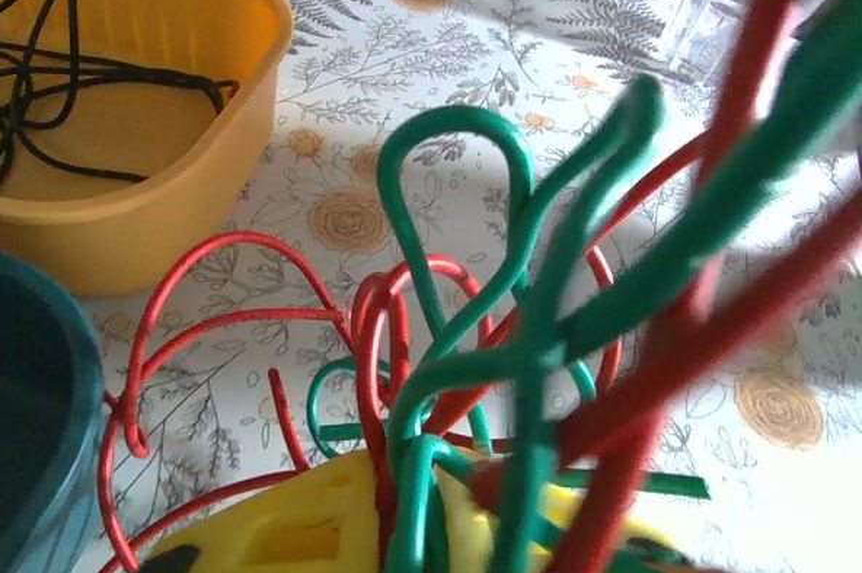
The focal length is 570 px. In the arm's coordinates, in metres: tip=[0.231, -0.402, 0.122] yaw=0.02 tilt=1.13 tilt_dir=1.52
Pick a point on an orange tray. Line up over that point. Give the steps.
Orange tray: pixel (157, 6)
Spot straight below the gripper: (411, 480)
Offset right in the picture ≈ -0.114 m
Offset up in the picture ≈ 0.242 m
Picture right, in the arm's axes = (cos(yaw), sin(yaw)) = (cos(0.02), sin(0.02)) = (1.000, 0.020)
Picture up, in the arm's axes = (-sin(yaw), cos(yaw)) = (-0.020, 1.000)
Move = offset right × picture right + offset up × picture up = -0.114 × (1.000, 0.020) + 0.242 × (-0.020, 1.000) = (-0.119, 0.240) m
Target = tip + move = (0.231, -0.402) + (-0.119, 0.240) = (0.112, -0.162) m
Length of the move = √((-0.119)² + 0.240²) = 0.268 m
Lined up before moving (within 0.02 m)? 0.268 ≥ 0.02, so no
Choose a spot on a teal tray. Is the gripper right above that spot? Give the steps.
Teal tray: pixel (15, 367)
Spot straight below the gripper: (411, 480)
Offset right in the picture ≈ -0.122 m
Offset up in the picture ≈ 0.062 m
Picture right, in the arm's axes = (cos(yaw), sin(yaw)) = (cos(0.02), sin(0.02)) = (1.000, 0.020)
Picture up, in the arm's axes = (-sin(yaw), cos(yaw)) = (-0.020, 1.000)
Move = offset right × picture right + offset up × picture up = -0.122 × (1.000, 0.020) + 0.062 × (-0.020, 1.000) = (-0.123, 0.060) m
Target = tip + move = (0.231, -0.402) + (-0.123, 0.060) = (0.108, -0.342) m
Length of the move = √((-0.123)² + 0.060²) = 0.137 m
Lined up (within 0.02 m)? 0.137 ≥ 0.02, so no
